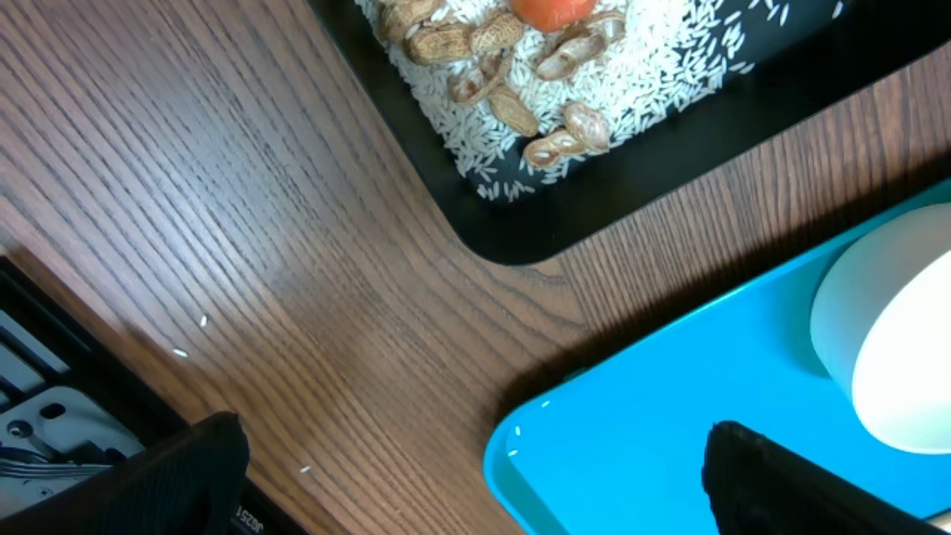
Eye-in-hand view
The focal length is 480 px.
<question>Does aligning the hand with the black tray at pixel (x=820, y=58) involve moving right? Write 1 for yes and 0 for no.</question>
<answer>1</answer>
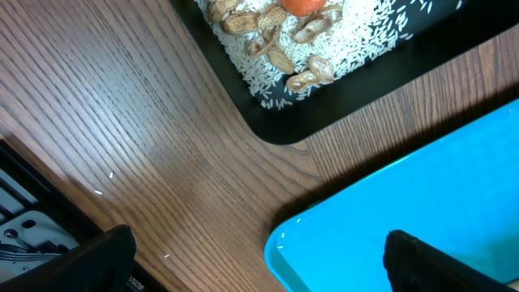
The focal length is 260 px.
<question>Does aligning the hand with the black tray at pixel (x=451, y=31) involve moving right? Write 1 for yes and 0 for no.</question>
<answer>1</answer>
